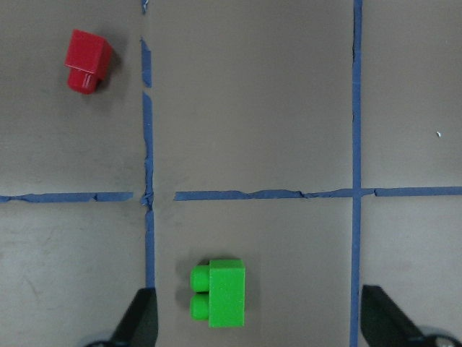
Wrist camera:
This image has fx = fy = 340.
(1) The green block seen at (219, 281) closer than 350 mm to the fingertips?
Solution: Yes.
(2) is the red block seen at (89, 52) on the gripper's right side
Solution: No.
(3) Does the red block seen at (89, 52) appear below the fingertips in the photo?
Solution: No.
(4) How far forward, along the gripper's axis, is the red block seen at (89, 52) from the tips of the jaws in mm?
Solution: 186
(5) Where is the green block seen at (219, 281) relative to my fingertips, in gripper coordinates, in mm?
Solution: left by 26, down by 76 and forward by 184
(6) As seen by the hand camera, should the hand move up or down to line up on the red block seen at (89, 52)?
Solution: up
